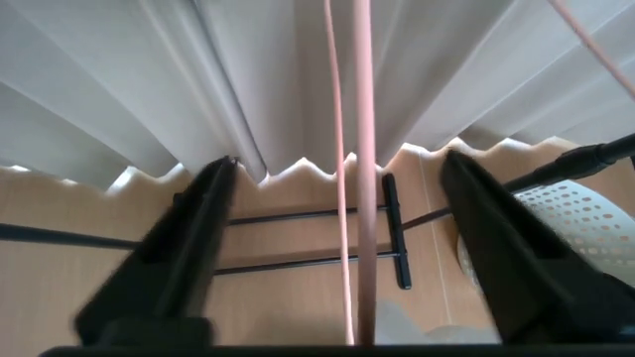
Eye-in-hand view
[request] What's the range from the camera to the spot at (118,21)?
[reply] Roughly 0.430 m from the viewpoint.
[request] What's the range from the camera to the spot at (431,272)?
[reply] Roughly 1.074 m from the viewpoint.
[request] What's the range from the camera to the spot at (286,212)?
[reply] Roughly 1.132 m from the viewpoint.
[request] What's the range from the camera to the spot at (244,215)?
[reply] Roughly 1.127 m from the viewpoint.
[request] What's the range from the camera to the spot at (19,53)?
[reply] Roughly 0.456 m from the viewpoint.
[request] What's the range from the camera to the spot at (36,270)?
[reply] Roughly 1.045 m from the viewpoint.
